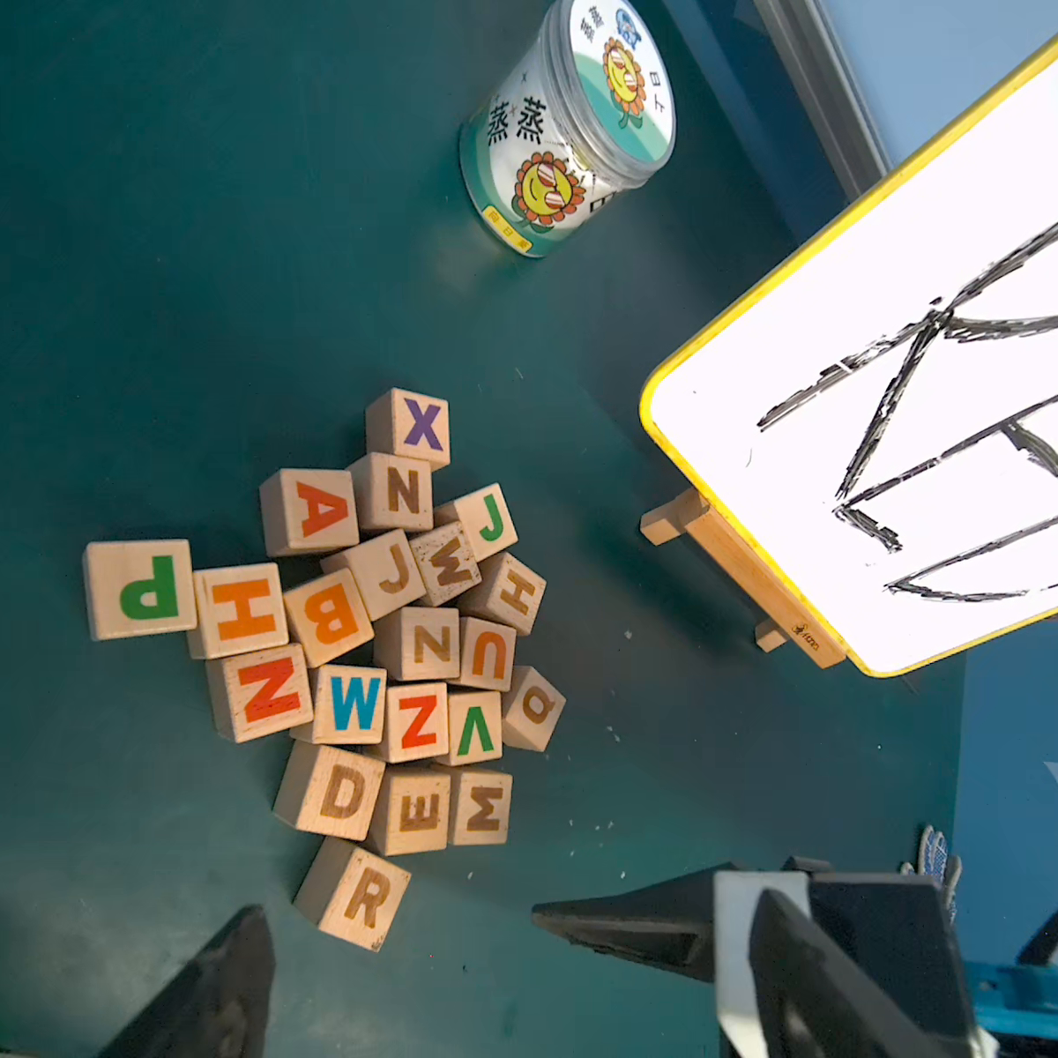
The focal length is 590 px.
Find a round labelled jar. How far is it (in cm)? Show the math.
Location: (568, 137)
Edge pixels: (505, 80), (645, 182)
Apparent size = √((645 - 505)² + (182 - 80)²) = 173 px
Real size ≈ 8.3 cm
Distance = focal length × real size / apparent size = 590 × 8.3 / 173 = 28.3 cm
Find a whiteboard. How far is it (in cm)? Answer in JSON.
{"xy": [1032, 387], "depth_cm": 31.1}
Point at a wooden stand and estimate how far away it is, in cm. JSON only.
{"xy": [686, 516], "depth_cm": 36.2}
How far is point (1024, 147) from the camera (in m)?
0.239
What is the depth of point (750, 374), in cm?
31.0
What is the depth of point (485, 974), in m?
0.298
